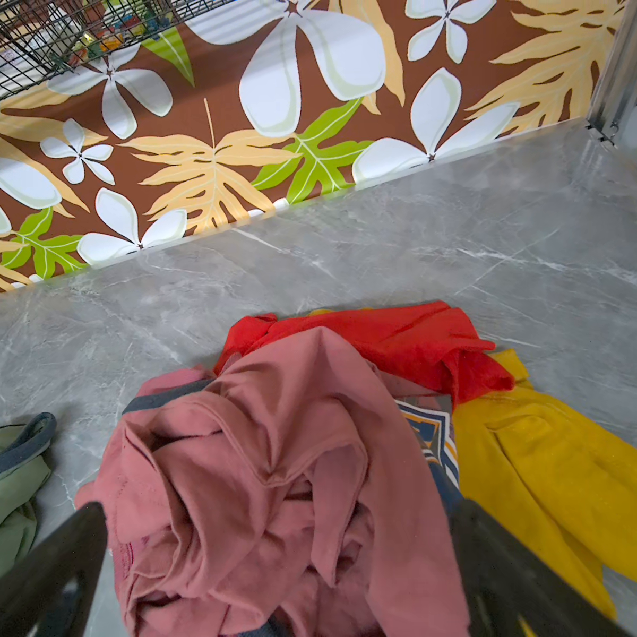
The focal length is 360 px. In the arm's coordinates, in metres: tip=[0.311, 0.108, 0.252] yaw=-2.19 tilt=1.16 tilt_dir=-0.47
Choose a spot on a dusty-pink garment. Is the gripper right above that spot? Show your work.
Dusty-pink garment: at (263, 468)
Going straight down, the gripper lands at: (353, 572)
Offset right in the picture ~ -0.036 m
Offset up in the picture ~ 0.043 m
Picture right, in the arm's axes = (cos(yaw), sin(yaw)) = (cos(-2.19), sin(-2.19)) = (-0.580, -0.814)
Picture up, in the arm's axes = (-sin(yaw), cos(yaw)) = (0.814, -0.580)
Move = offset right * picture right + offset up * picture up = -0.036 * (-0.580, -0.814) + 0.043 * (0.814, -0.580) = (0.056, 0.004) m
Goal = tip + move = (0.311, 0.108) + (0.056, 0.004) = (0.367, 0.112) m
Length of the move = sqrt(0.056**2 + 0.004**2) = 0.056 m
Lined up (within 0.02 m)? 0.056 >= 0.02, so no
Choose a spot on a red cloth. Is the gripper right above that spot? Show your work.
Red cloth: at (373, 336)
Going straight down, the gripper lands at: (353, 572)
Offset right in the picture ~ 0.037 m
Offset up in the picture ~ 0.169 m
Picture right, in the arm's axes = (cos(yaw), sin(yaw)) = (cos(-2.19), sin(-2.19)) = (-0.580, -0.814)
Picture up, in the arm's axes = (-sin(yaw), cos(yaw)) = (0.814, -0.580)
Move = offset right * picture right + offset up * picture up = 0.037 * (-0.580, -0.814) + 0.169 * (0.814, -0.580) = (0.116, -0.128) m
Goal = tip + move = (0.311, 0.108) + (0.116, -0.128) = (0.427, -0.020) m
Length of the move = sqrt(0.116**2 + (-0.128)**2) = 0.173 m
Lined up (within 0.02 m)? 0.173 >= 0.02, so no
